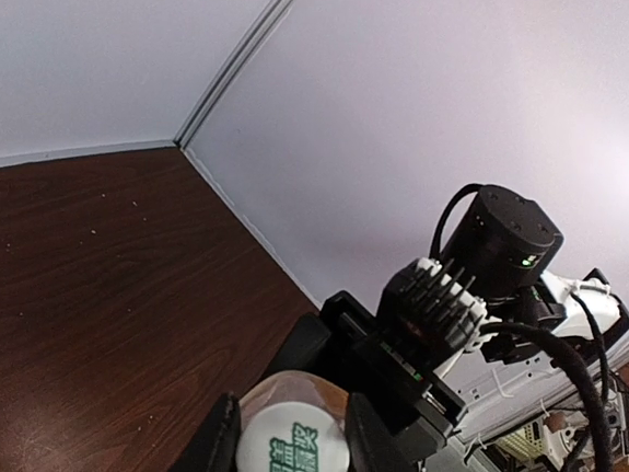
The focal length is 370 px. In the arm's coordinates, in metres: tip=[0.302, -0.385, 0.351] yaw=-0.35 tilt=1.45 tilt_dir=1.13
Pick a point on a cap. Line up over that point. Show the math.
Cap: pixel (290, 449)
Going straight down, the gripper lands: below the picture
Error right in the picture ≈ -0.008 m
Error up in the picture ≈ -0.018 m (as if seen from straight overhead; perspective puts the point's pixel above the landing spot)
Picture right, in the arm's axes = (cos(yaw), sin(yaw)) = (cos(-0.35), sin(-0.35)) = (0.939, -0.343)
Picture up, in the arm's axes = (-sin(yaw), cos(yaw)) = (0.343, 0.939)
Move = error right * picture right + error up * picture up = -0.008 * (0.939, -0.343) + (-0.018) * (0.343, 0.939) = (-0.014, -0.014) m
New position = tip + move = (0.302, -0.385) + (-0.014, -0.014) = (0.288, -0.399) m
Distance to move = sqrt((-0.014)^2 + (-0.014)^2) = 0.01980 m
Lined up already (within 0.02 m)? 0.01980 < 0.02, so yes
